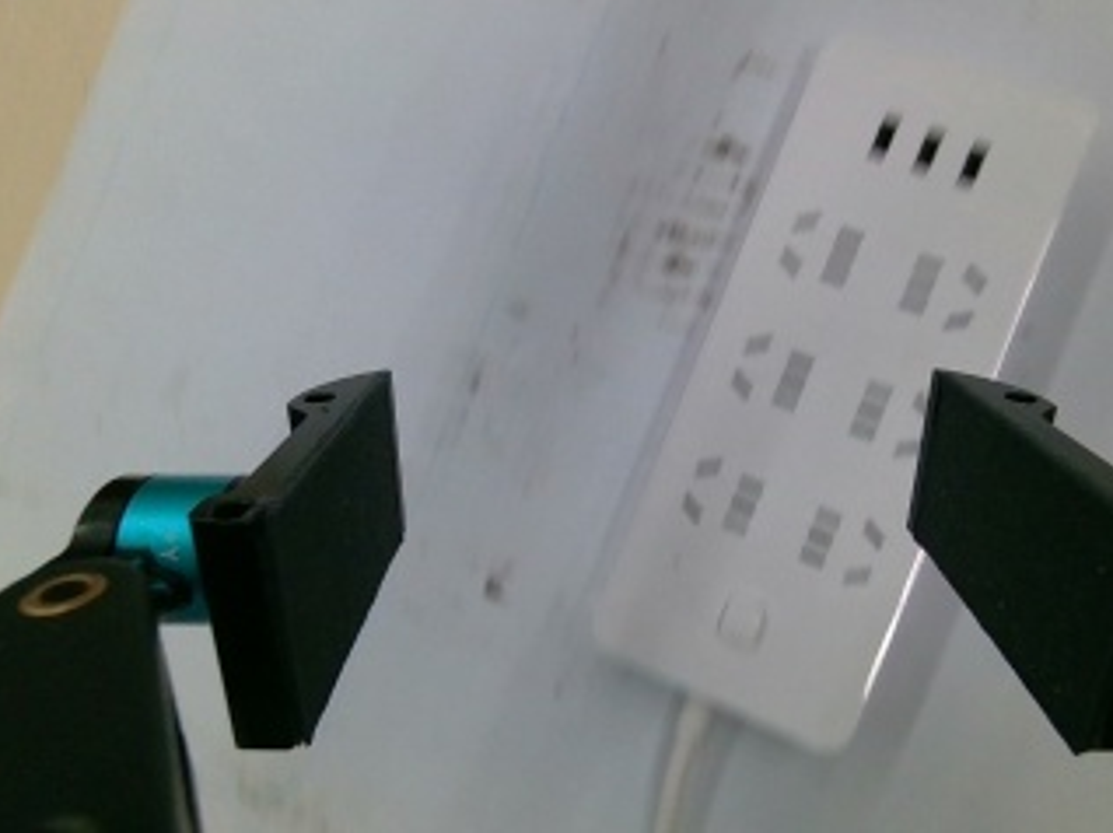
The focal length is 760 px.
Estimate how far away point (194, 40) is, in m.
0.317
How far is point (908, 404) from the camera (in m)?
0.232
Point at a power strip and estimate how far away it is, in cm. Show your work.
Pixel: (929, 159)
Opposite edges: (708, 698), (962, 72)
Span in the image = sqrt((962 - 708)^2 + (698 - 72)^2) = 676 px
Actual span: about 21.0 cm
Depth = focal length * actual span / span in the image = 760 * 21.0 / 676 = 23.6 cm
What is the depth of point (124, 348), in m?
0.311
